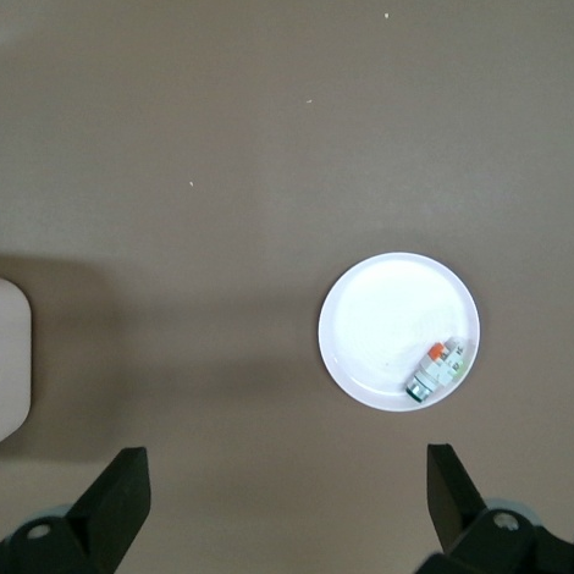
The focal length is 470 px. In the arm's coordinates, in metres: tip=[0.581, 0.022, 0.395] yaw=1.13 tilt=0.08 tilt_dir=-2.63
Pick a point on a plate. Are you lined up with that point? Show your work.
Plate: at (396, 304)
Where the gripper would land: (328, 310)
Gap right in the image ≈ 0.079 m
Gap up in the image ≈ 0.005 m
Image right, in the arm's axes = (cos(yaw), sin(yaw)) = (cos(1.13), sin(1.13)) = (0.427, 0.904)
Image up, in the arm's axes = (-sin(yaw), cos(yaw)) = (-0.904, 0.427)
Move = gap right * image right + gap up * image up = 0.079 * (0.427, 0.904) + 0.005 * (-0.904, 0.427) = (0.029, 0.074) m
Target = tip + move = (0.581, 0.022) + (0.029, 0.074) = (0.610, 0.096) m
Distance to move = sqrt(0.029^2 + 0.074^2) = 0.079 m
Lined up (within 0.02 m)? 0.079 >= 0.02, so no
